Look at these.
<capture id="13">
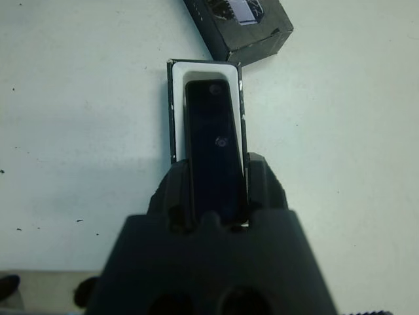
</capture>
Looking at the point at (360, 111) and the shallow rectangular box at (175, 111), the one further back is the point at (360, 111).
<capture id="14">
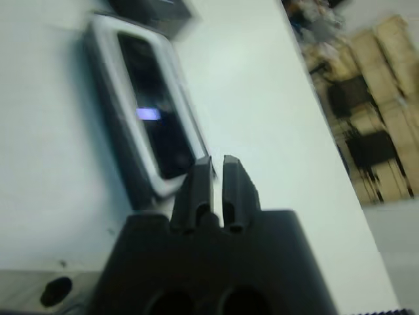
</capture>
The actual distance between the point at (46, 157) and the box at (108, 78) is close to 43 millimeters.
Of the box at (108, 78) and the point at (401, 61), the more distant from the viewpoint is the point at (401, 61).
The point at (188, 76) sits 161 millimeters from the camera.
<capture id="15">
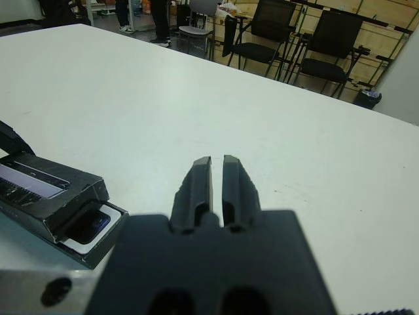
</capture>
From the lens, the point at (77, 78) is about 383 millimeters away.
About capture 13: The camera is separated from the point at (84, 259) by 123 millimeters.
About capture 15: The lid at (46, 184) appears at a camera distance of 150 millimeters.
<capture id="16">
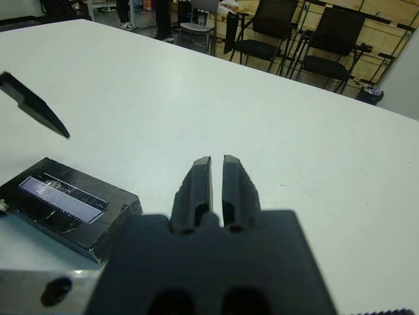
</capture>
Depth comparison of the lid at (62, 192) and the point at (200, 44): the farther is the point at (200, 44).
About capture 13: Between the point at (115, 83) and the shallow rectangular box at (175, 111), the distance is 55 millimeters.
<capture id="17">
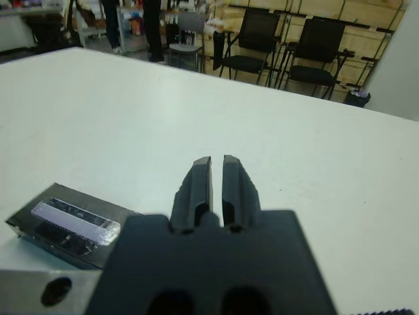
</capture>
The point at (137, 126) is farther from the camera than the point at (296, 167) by 49 millimeters.
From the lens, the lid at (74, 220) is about 174 millimeters away.
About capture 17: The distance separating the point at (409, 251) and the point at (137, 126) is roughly 400 millimeters.
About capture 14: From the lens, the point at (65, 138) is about 87 millimeters away.
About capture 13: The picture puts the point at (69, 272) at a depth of 121 millimeters.
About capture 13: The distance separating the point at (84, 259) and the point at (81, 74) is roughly 125 millimeters.
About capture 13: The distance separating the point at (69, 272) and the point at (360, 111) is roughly 247 millimeters.
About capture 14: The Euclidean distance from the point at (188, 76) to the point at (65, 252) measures 143 millimeters.
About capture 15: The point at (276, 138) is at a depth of 326 millimeters.
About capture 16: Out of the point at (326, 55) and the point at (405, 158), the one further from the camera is the point at (326, 55).
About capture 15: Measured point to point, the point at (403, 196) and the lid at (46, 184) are 411 millimeters apart.
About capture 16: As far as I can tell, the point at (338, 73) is 1691 millimeters from the camera.
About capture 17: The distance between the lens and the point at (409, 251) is 196 millimeters.
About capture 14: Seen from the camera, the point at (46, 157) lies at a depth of 80 millimeters.
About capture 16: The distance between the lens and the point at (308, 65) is 1763 millimeters.
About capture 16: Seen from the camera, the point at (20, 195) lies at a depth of 159 millimeters.
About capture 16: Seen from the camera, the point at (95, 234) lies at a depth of 147 millimeters.
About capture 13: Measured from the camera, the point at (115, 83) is 136 millimeters away.
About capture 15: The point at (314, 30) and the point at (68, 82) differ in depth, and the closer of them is the point at (68, 82).
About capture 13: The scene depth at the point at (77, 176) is 127 millimeters.
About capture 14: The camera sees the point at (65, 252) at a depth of 75 millimeters.
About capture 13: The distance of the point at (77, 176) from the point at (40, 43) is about 98 millimeters.
